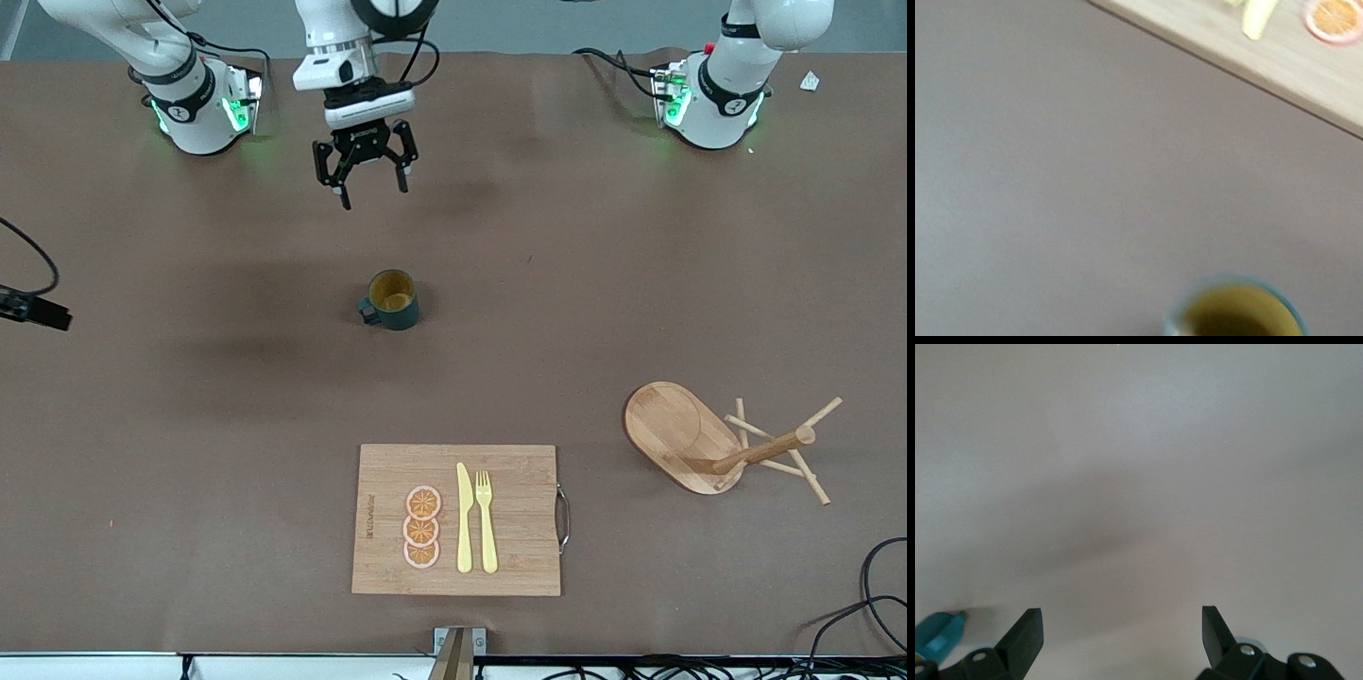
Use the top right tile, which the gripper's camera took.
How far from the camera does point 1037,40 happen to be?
1.826ft

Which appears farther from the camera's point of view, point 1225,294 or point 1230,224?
point 1230,224

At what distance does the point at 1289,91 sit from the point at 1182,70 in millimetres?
100

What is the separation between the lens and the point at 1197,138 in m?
0.503

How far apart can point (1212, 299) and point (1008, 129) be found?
0.779 ft

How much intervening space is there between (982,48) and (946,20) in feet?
0.156

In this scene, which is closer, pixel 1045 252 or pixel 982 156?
pixel 1045 252

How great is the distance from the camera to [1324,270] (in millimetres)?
440

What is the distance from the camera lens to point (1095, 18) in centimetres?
57.1

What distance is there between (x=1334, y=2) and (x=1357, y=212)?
0.218 metres

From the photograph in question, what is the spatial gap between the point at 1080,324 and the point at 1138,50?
25.8cm

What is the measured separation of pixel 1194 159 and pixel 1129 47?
0.431 ft

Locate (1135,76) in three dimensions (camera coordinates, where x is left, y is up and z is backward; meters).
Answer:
(0.002, 0.081, -0.537)

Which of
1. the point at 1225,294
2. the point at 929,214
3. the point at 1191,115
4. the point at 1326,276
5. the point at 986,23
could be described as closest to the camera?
the point at 1225,294

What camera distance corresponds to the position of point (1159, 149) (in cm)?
49.8

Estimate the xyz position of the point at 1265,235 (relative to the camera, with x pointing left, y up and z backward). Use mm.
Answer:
(-100, -53, -457)

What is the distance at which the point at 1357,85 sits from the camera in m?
0.514

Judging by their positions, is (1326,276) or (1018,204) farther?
(1018,204)

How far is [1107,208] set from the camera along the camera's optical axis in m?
0.470

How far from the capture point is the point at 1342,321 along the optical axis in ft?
1.376

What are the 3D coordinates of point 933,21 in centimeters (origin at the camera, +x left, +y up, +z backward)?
(17.9, 12.9, -56.5)

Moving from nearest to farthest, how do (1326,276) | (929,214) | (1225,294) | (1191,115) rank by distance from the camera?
(1225,294)
(1326,276)
(929,214)
(1191,115)

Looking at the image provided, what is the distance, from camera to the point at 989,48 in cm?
55.0
